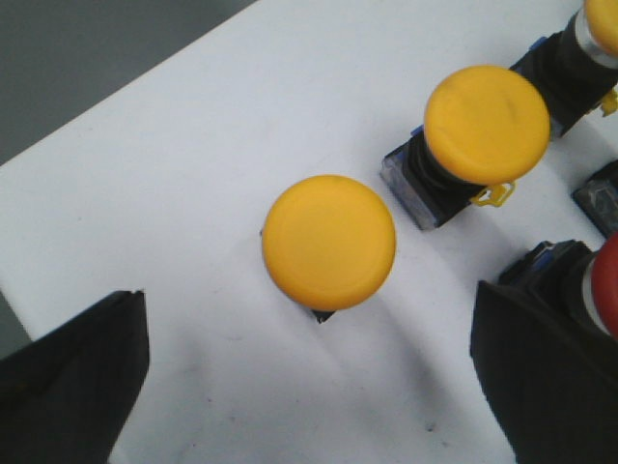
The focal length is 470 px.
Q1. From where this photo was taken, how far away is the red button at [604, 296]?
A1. Maybe 13.1 centimetres.

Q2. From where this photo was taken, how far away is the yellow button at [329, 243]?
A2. Maybe 13.0 centimetres.

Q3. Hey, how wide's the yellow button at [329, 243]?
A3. Best guess: 3.8 centimetres.

